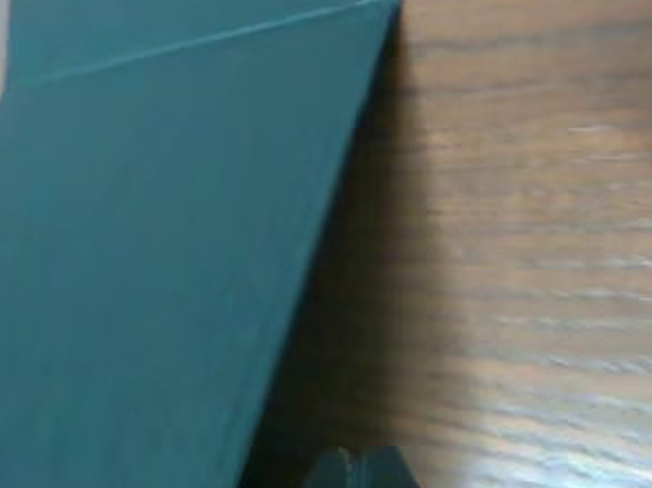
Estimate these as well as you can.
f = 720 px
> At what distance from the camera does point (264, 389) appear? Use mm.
154 mm.
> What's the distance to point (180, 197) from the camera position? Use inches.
8.2 in.
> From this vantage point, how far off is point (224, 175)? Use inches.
8.0 in.
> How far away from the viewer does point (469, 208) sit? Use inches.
7.4 in.
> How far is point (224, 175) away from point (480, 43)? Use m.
0.079 m.
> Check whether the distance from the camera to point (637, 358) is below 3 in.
No.
